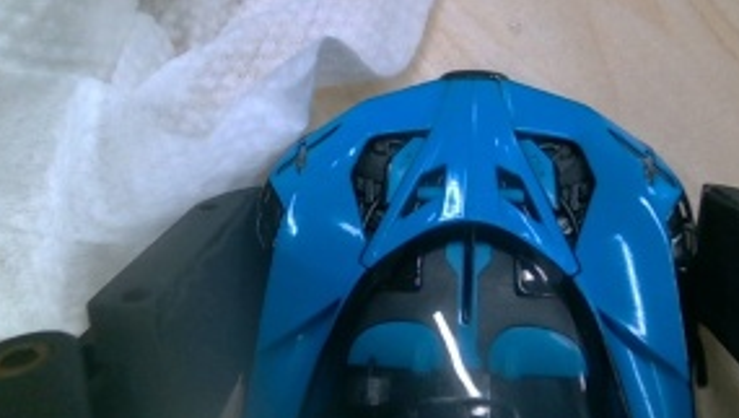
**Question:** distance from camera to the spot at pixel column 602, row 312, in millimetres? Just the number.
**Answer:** 78

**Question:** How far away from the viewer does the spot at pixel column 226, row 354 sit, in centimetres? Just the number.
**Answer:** 7.8

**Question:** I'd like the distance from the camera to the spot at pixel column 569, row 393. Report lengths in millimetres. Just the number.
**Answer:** 74

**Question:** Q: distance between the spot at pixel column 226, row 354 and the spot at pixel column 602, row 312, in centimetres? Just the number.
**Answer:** 5.2

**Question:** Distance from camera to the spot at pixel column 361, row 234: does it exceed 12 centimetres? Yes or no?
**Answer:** No.

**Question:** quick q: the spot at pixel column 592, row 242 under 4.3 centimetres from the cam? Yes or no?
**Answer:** No.

